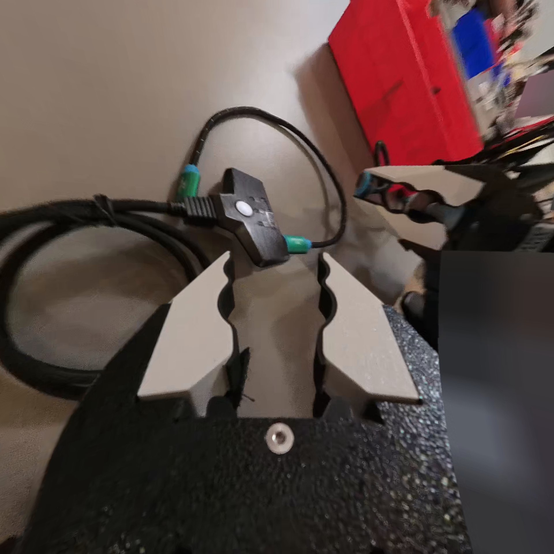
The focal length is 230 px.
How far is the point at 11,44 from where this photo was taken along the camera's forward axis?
14.7 centimetres

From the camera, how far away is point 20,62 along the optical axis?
14.7 cm

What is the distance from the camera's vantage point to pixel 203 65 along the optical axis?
0.753 ft

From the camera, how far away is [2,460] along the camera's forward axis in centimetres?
11.5

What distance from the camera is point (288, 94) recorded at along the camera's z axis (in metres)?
0.300

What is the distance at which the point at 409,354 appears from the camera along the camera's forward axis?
2.85 inches

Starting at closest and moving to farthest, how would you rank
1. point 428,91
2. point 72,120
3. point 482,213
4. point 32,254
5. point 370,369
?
point 370,369 < point 32,254 < point 72,120 < point 482,213 < point 428,91

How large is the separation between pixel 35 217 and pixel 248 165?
18.0 centimetres

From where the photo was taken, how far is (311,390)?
0.780ft

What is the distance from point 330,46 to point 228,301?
0.477 metres

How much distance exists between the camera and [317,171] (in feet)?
1.004

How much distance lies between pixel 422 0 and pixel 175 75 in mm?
483

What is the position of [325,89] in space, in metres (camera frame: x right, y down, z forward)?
(0.073, -0.284, 0.351)

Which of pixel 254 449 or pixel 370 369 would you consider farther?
pixel 370 369

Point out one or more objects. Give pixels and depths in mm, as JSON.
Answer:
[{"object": "black HDMI switch", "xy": [252, 215], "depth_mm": 192}, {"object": "red bin", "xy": [404, 78], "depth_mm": 320}]

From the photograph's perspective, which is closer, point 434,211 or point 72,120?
point 72,120

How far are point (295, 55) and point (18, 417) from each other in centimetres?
45.8

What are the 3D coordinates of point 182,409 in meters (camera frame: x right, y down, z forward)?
(-0.024, 0.034, 0.060)
